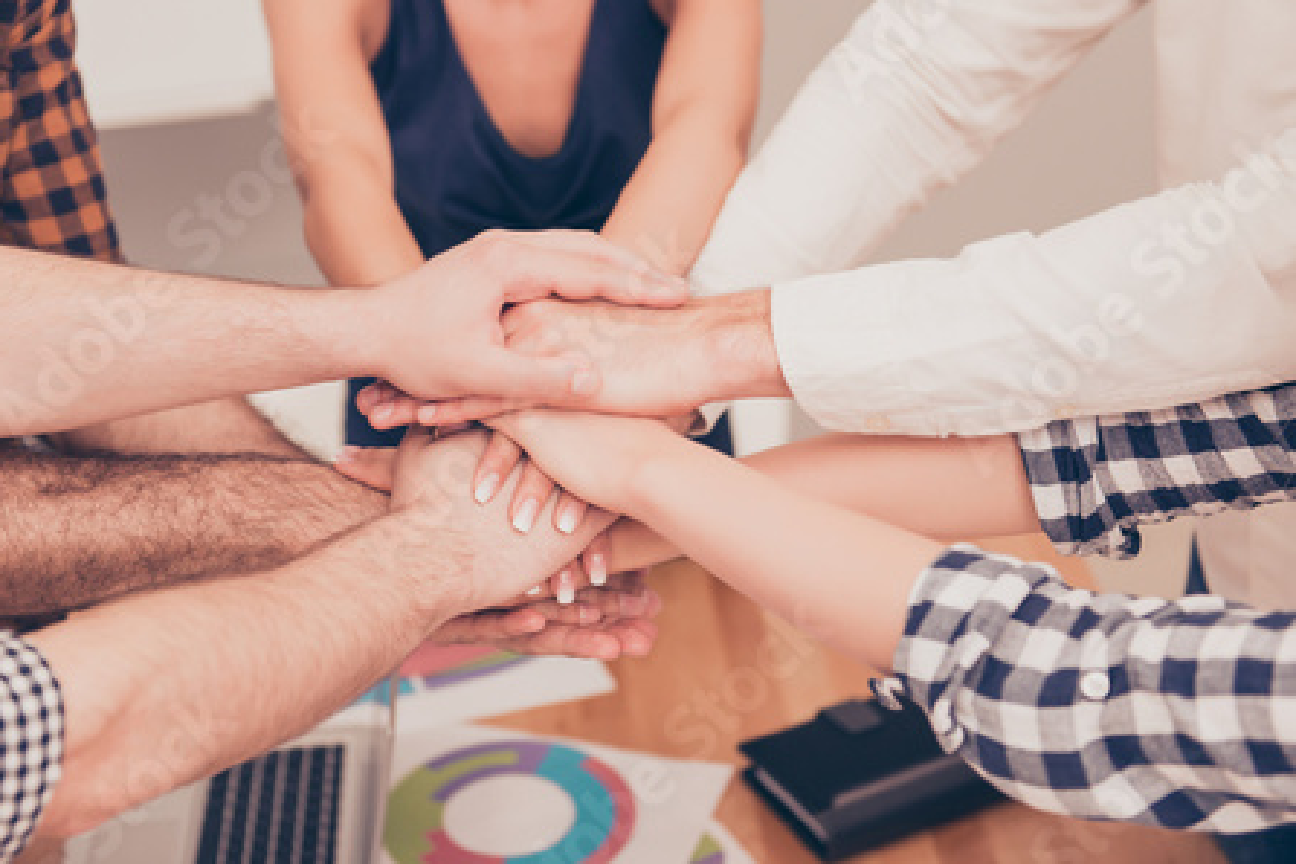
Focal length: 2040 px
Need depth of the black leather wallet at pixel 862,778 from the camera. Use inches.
39.7 in
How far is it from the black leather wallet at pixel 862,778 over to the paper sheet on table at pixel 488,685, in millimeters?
231 mm
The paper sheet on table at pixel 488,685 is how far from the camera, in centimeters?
113.6 cm
